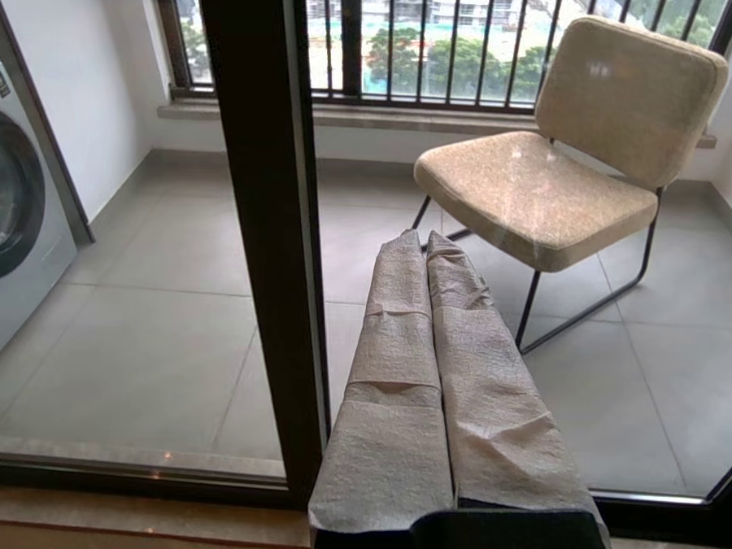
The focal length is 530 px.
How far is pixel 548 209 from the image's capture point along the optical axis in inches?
53.00

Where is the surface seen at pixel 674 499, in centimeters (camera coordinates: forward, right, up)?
(109.7, 65.4, -47.7)

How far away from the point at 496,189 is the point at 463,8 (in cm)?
76.1

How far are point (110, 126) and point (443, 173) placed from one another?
120.6cm

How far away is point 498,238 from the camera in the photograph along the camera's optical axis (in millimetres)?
1329

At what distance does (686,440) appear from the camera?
4.103 ft

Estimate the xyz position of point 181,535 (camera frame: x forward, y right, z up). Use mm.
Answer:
(1099, -377, -540)

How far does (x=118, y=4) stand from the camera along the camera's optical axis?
184.7 cm

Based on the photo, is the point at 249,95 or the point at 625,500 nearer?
the point at 249,95

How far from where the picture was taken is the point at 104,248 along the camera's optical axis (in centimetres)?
179.1

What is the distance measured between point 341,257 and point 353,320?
27.9cm

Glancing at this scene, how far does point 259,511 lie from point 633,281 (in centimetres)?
124.6

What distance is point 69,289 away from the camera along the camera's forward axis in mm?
1662

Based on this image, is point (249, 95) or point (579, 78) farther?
point (579, 78)

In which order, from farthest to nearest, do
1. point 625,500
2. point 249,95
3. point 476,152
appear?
point 476,152
point 625,500
point 249,95

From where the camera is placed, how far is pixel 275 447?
4.179 ft

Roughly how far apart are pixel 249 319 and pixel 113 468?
53.1 centimetres

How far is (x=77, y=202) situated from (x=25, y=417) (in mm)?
689

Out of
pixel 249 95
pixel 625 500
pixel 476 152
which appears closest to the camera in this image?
pixel 249 95

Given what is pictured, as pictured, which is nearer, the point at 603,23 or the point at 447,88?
the point at 603,23

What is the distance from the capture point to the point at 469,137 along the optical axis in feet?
6.370

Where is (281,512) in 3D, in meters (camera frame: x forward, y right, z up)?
(1.139, -0.177, -0.513)

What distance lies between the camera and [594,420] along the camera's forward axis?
4.239ft
